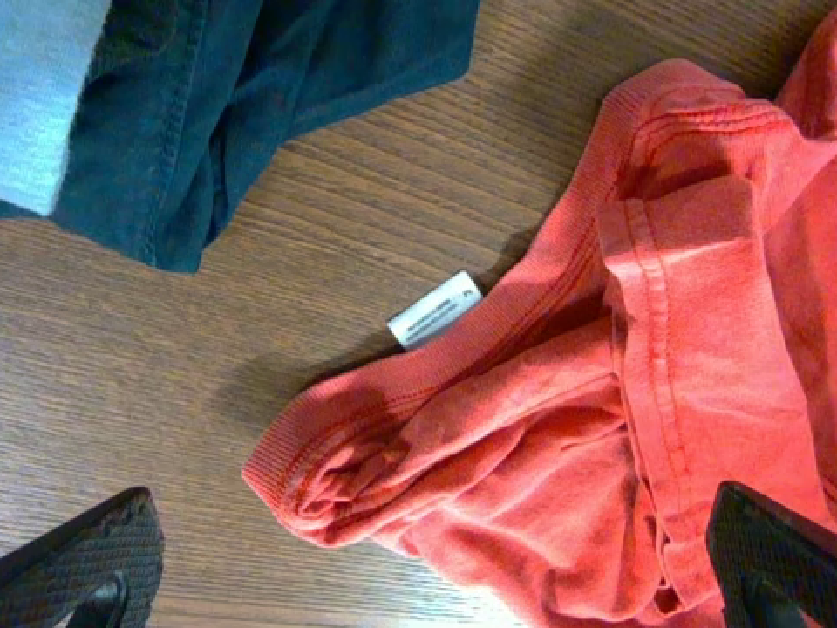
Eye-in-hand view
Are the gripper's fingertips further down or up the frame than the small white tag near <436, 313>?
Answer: Down
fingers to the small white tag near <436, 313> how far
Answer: About 110mm
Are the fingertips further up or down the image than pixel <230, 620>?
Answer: Up
